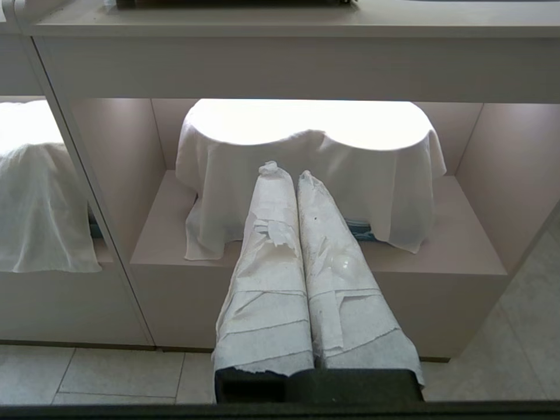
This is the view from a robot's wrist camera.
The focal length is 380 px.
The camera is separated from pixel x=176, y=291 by 88.6 cm.
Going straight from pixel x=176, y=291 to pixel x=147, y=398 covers 34.5 cm.
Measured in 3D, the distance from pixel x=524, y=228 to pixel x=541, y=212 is 6.1 cm.
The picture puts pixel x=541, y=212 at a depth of 73.0 cm.
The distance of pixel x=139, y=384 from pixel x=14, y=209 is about 56.7 cm.
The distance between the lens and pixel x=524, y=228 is 78.1 cm.
